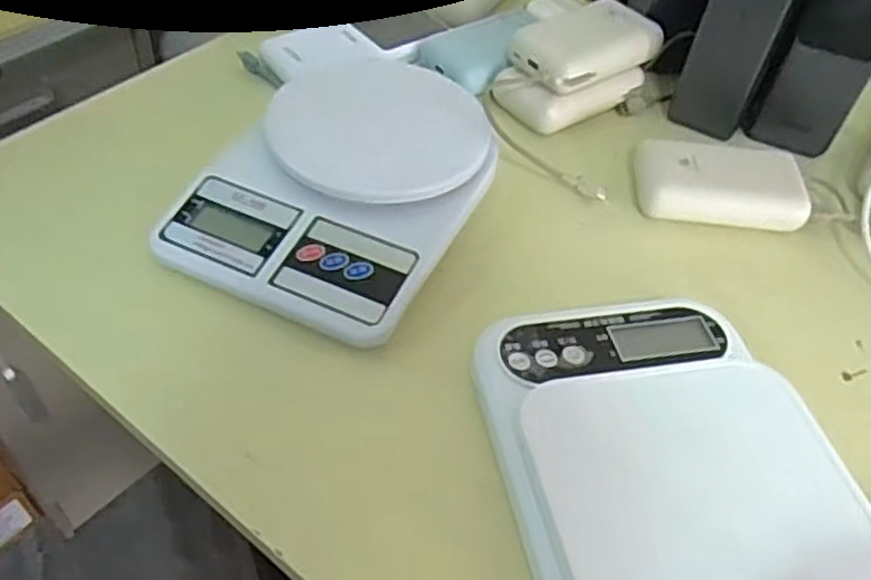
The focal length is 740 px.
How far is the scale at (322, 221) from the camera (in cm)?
47.0
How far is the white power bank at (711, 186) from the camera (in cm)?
47.4
